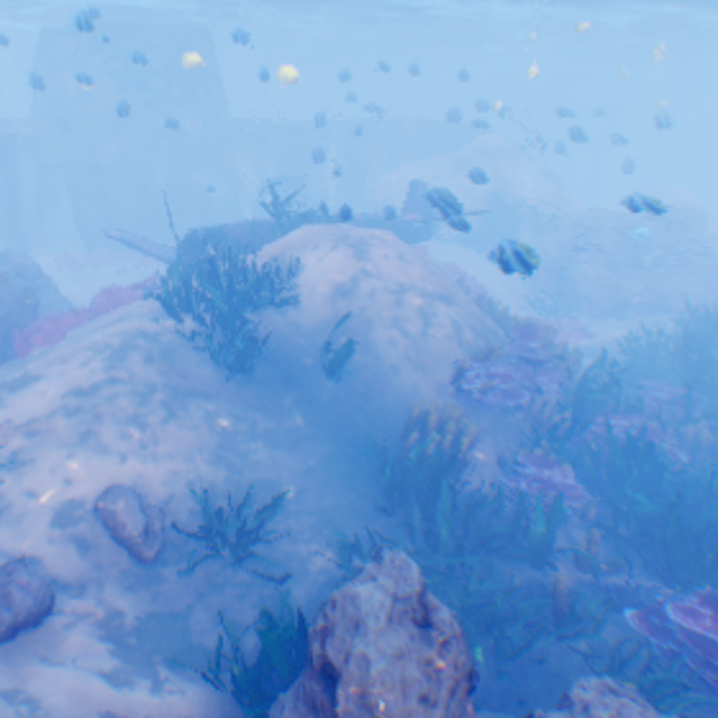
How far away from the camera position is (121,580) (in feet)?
33.1

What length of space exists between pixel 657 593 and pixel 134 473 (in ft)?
22.4

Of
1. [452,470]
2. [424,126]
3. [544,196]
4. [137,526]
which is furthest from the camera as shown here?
[424,126]

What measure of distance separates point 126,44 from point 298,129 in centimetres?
991

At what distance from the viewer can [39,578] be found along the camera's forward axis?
9076mm

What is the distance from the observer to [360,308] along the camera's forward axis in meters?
15.3

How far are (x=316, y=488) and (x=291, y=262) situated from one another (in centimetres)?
461

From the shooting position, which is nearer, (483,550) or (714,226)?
(483,550)

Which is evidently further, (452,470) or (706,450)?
(706,450)

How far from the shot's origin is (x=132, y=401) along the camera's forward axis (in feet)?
40.1

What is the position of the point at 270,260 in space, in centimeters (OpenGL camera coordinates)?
(-181, 200, -1614)

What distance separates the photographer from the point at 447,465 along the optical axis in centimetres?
1224

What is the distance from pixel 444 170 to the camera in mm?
38409

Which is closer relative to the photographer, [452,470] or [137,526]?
[137,526]

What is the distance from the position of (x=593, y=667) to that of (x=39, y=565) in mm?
6260

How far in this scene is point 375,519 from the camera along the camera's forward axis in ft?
39.6

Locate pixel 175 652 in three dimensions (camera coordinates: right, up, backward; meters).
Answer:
(-2.03, -3.03, -9.24)

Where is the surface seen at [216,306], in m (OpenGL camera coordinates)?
(-2.58, 0.98, -14.47)

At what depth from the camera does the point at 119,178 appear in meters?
36.5

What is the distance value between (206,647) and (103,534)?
2.08 meters

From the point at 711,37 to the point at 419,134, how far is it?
22.7 meters

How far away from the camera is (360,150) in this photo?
41.9 metres

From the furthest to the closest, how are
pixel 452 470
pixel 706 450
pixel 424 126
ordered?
pixel 424 126, pixel 706 450, pixel 452 470
